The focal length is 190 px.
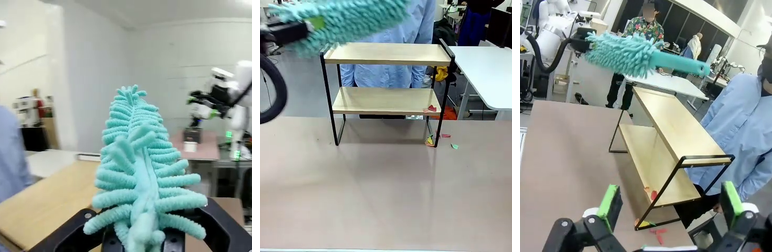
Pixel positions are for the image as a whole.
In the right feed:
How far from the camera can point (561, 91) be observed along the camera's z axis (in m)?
2.562

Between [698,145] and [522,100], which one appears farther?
[522,100]

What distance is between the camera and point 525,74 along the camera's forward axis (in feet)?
7.059

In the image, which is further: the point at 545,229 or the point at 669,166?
the point at 669,166

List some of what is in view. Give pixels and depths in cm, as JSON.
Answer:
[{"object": "duster", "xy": [629, 52], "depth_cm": 45.8}]

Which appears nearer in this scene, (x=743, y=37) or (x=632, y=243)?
(x=632, y=243)

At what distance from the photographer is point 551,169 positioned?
0.657 m

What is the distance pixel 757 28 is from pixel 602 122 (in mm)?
5574

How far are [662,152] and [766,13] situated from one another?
5713 mm

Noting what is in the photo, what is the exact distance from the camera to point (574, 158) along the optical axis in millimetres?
740

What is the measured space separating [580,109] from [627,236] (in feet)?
2.385

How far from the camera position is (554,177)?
63.5 centimetres

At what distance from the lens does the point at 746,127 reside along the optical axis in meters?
0.631

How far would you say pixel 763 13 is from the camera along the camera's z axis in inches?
159.57

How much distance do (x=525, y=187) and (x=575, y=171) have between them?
204 mm

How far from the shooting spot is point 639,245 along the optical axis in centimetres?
51.9

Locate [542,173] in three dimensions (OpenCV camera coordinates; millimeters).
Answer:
(-385, 173, 628)

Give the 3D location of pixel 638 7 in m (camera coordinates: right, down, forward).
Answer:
(-0.254, -3.410, 4.811)
